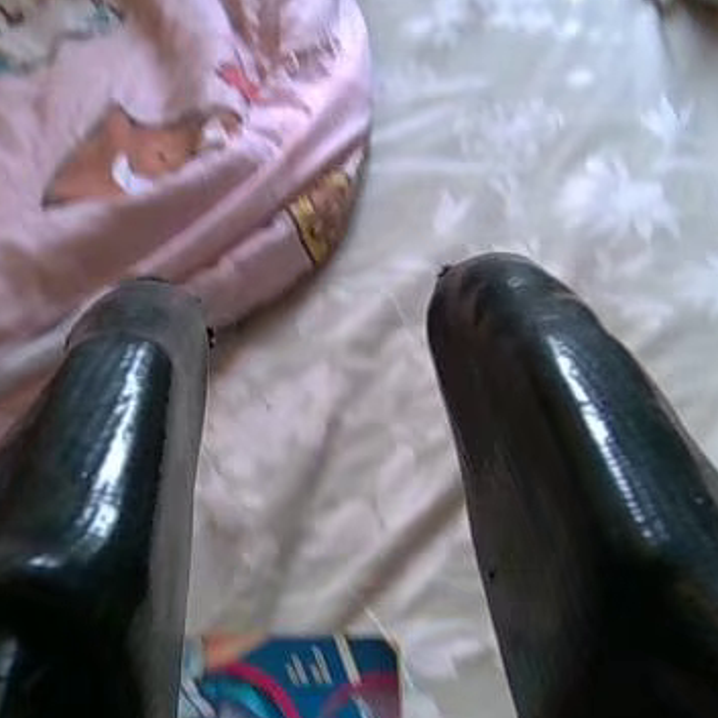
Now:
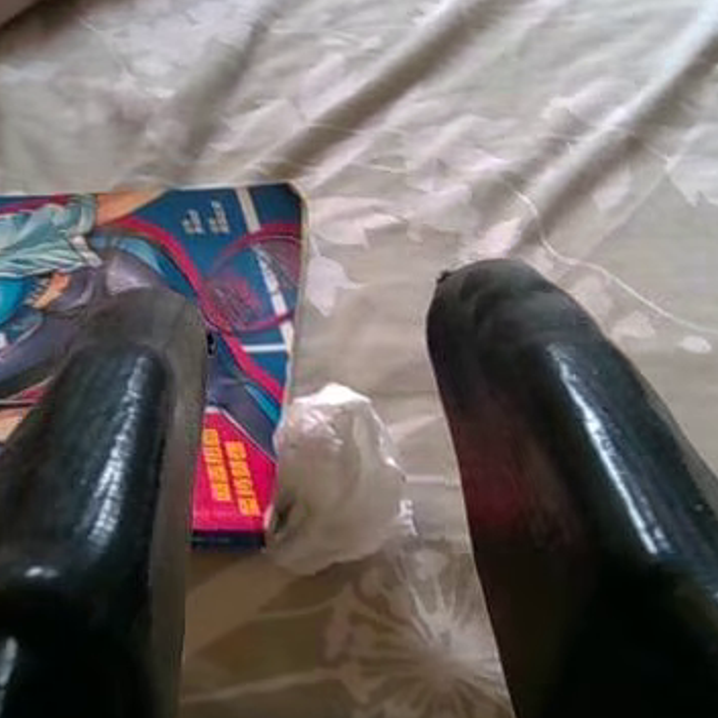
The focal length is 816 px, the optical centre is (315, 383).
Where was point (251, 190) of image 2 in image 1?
[349, 640]
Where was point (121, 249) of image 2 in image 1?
[231, 698]
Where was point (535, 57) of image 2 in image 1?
hidden
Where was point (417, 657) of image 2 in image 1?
out of view
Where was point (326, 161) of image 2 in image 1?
[409, 577]
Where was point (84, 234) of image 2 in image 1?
[195, 680]
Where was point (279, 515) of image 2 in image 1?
out of view
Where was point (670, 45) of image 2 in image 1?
[714, 433]
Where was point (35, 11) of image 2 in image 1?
hidden
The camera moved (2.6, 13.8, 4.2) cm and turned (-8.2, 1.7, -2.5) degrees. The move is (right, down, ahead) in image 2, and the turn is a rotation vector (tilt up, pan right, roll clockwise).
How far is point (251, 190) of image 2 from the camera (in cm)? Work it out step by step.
In image 1: (349, 640)
Lens distortion: small
Without the rotation = (349, 640) rotated by (8.2, -1.7, 2.5) degrees = (316, 517)
Shift in y = 517 - 190 = 327 px
Pixels from centre = 517 - 383 = 134 px
Depth = (focal length × move down - pixels from centre × move ahead) / shift = (816 × 13.8 - 134 × 4.2) / 327 = (11260.8 - 562.8) / 327 = 10698 / 327 = 32.7 cm
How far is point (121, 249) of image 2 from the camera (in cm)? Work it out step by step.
In image 1: (231, 698)
Lens distortion: small
Without the rotation = (231, 698) rotated by (8.2, -1.7, 2.5) degrees = (200, 567)
Shift in y = 567 - 249 = 318 px
Pixels from centre = 567 - 383 = 184 px
Depth = (focal length × move down - pixels from centre × move ahead) / shift = (816 × 13.8 - 184 × 4.2) / 318 = (11260.8 - 772.8) / 318 = 10488 / 318 = 33.0 cm
